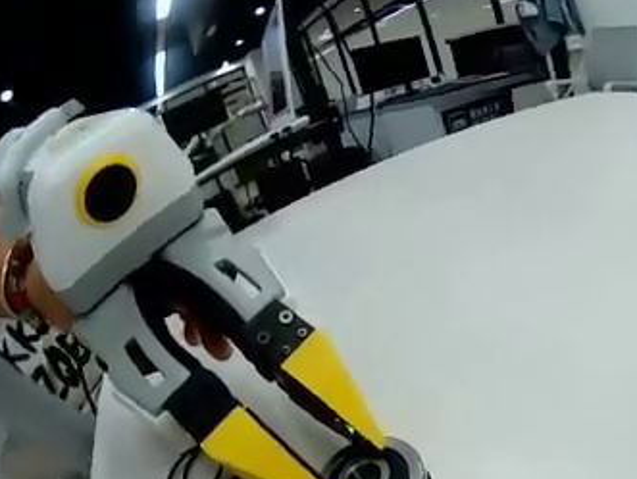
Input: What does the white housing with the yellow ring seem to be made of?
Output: Hard plastic.
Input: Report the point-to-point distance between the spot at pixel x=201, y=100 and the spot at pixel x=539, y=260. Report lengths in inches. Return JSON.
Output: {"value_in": 147.4}
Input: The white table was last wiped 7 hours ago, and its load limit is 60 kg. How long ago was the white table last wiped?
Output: The white table was last wiped 7 hours ago.
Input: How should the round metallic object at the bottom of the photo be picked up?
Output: Close the jaws gently around its outer edge and lift it straight up so it doesn't slip.
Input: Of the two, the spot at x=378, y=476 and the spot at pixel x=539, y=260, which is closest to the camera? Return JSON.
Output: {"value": "spot at x=378, y=476"}
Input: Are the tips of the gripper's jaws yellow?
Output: Yes, they are.
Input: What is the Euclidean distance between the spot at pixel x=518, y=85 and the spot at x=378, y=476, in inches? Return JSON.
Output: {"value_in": 92.7}
